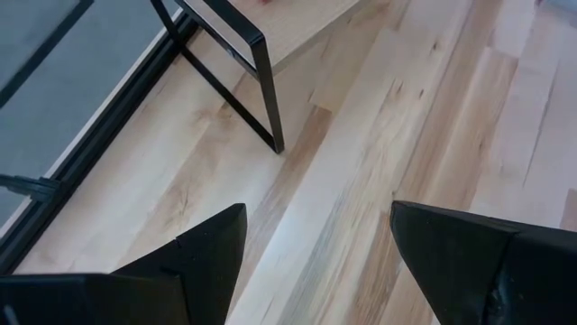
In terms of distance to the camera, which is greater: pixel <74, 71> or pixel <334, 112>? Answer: That would be pixel <74, 71>.
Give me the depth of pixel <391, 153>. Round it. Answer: 13 inches, roughly.
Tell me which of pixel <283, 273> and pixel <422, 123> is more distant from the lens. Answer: Pixel <422, 123>, I'd say.
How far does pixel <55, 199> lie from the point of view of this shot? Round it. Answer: That's 13 inches.
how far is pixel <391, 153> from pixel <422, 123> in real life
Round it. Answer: Around 2 inches.
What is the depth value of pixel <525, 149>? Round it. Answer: About 13 inches from the camera.
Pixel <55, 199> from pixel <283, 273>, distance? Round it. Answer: They're about 10 inches apart.
